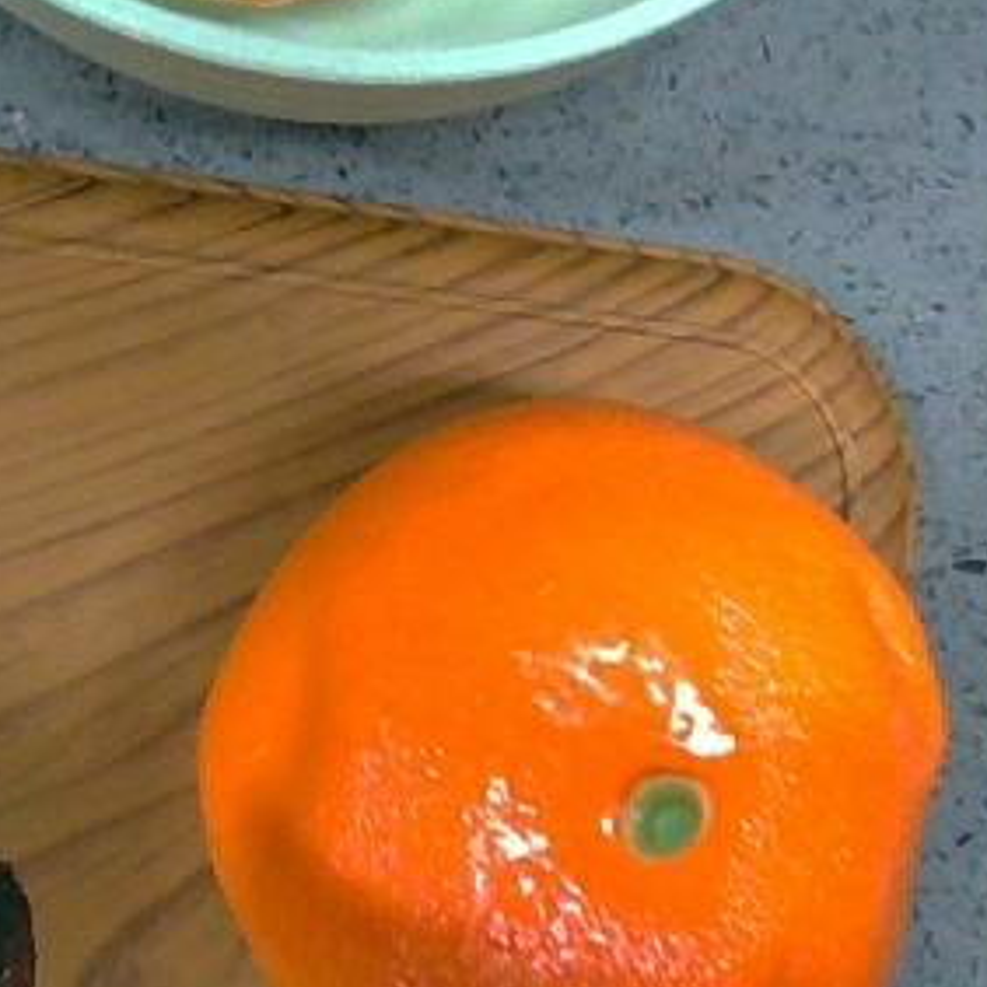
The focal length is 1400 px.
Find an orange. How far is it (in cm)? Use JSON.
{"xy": [572, 736], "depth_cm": 12.0}
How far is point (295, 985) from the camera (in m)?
0.131
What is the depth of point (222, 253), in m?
0.170
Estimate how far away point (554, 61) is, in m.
0.134
